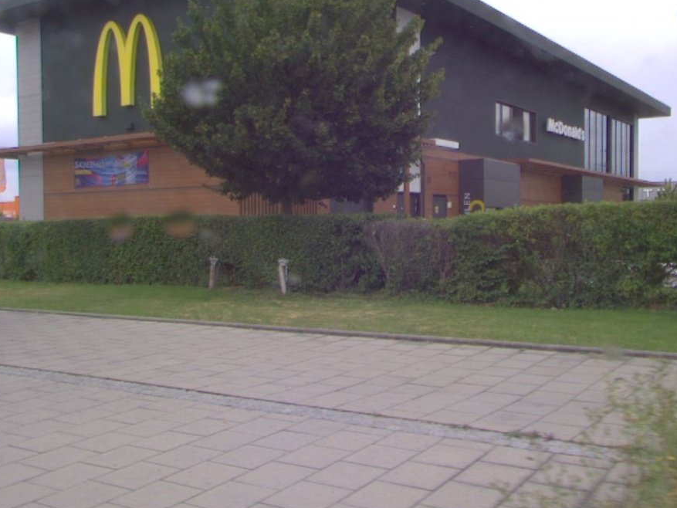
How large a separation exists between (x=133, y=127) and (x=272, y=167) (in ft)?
44.8

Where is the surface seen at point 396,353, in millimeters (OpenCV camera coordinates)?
(586, 969, 7606)

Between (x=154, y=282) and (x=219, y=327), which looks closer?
(x=219, y=327)

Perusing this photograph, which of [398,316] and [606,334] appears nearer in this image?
[606,334]

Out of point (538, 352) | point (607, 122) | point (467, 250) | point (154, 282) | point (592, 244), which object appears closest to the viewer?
point (538, 352)

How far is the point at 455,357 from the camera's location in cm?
732

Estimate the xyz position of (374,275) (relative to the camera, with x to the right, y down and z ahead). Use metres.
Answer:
(0.63, 0.35, 12.90)

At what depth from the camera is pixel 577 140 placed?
1630 inches

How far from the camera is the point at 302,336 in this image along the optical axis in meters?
8.90

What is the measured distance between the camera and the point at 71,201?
2776 cm

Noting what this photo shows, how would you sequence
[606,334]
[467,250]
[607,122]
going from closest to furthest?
1. [606,334]
2. [467,250]
3. [607,122]

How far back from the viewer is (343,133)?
13.4m

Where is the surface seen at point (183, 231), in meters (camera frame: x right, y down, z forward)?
(-3.11, -0.43, 15.55)

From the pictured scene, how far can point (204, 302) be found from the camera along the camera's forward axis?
1233 cm

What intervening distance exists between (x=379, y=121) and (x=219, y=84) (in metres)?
2.78

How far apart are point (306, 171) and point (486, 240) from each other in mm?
3656

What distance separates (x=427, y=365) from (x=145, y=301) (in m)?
6.81

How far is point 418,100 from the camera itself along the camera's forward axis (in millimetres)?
14278

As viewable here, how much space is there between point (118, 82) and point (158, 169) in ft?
11.7

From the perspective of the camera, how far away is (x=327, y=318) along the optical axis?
9893 mm

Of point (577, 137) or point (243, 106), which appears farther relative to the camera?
point (577, 137)

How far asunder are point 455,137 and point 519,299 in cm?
1926

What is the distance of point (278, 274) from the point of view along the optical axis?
14.0 metres
